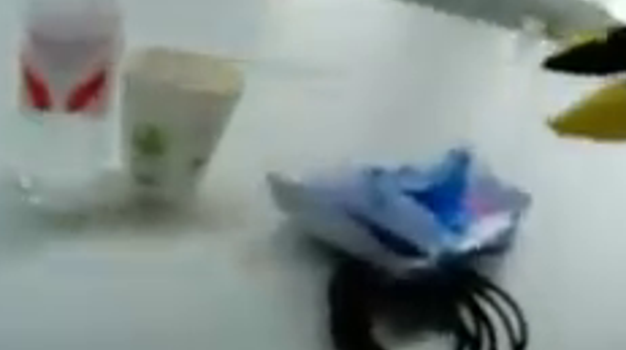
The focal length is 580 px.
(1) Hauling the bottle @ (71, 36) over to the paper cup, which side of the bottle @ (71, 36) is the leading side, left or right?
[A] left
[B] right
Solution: B
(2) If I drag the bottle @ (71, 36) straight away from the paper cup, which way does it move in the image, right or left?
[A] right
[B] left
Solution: B
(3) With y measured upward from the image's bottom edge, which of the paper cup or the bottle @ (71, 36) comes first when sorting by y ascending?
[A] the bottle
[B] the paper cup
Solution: B
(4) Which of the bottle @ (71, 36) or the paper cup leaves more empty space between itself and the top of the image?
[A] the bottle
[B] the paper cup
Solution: B
